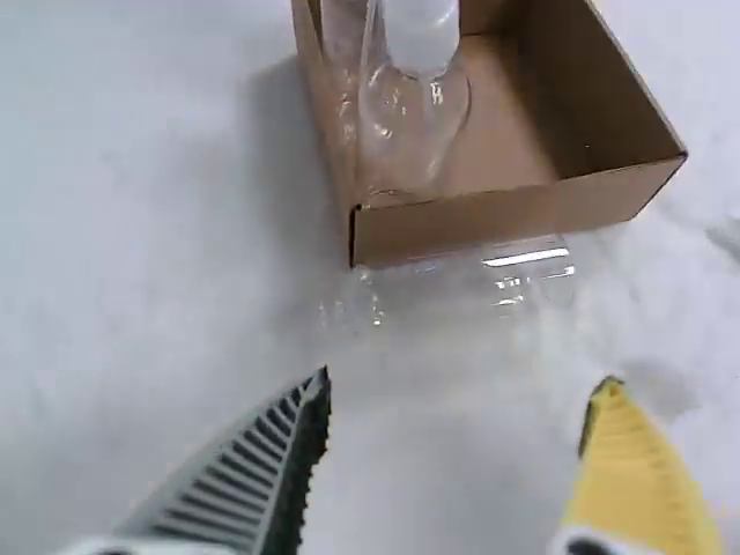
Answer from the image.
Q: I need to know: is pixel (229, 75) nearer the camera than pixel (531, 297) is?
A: no
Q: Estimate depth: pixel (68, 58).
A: 11.8 inches
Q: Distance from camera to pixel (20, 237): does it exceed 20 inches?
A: no
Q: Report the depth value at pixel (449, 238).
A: 9.8 inches
